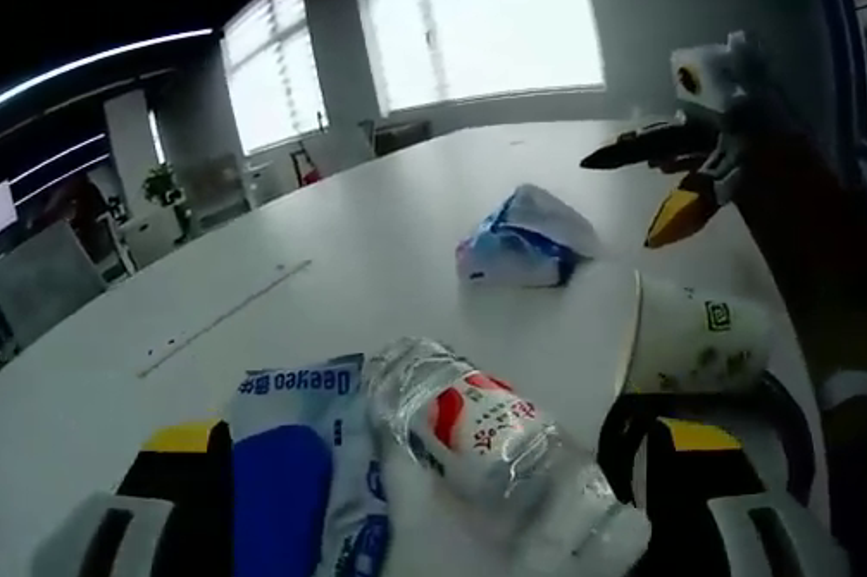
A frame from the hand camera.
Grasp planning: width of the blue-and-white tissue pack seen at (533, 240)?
0.098 m
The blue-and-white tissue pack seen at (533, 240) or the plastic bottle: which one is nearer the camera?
the plastic bottle
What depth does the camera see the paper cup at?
0.144 m
